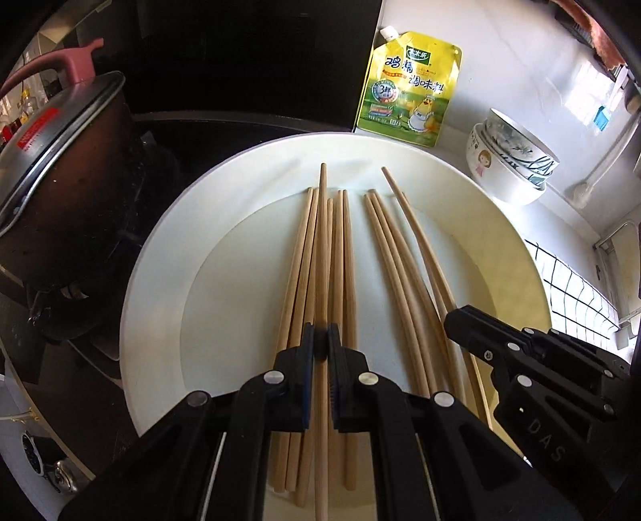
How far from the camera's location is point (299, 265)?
0.18 m

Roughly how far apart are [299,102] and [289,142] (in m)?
0.17

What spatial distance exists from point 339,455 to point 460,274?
179 mm

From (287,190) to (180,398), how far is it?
0.18 m

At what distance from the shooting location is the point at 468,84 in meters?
0.23

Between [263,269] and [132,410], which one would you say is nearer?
[132,410]

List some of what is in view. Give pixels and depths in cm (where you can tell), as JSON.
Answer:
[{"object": "cream-white plate", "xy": [248, 209], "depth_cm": 19.3}, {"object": "pot", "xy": [60, 180]}, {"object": "chopsticks", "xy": [340, 257], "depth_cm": 18.6}]

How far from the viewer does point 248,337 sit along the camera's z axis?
0.16 m

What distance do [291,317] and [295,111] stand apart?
0.927 ft

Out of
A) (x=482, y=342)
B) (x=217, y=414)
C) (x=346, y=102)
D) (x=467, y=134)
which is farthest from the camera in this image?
(x=467, y=134)

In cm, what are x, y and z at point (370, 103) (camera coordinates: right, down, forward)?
(7.2, -23.8, 29.0)

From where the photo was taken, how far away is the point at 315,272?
177mm

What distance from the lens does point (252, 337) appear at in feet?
0.51

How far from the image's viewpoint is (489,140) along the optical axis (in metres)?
0.22

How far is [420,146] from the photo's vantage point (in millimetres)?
324

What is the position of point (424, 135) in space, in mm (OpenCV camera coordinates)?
(157, -201, 306)

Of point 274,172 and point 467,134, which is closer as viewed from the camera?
point 274,172

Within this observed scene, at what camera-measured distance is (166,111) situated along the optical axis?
0.30 meters
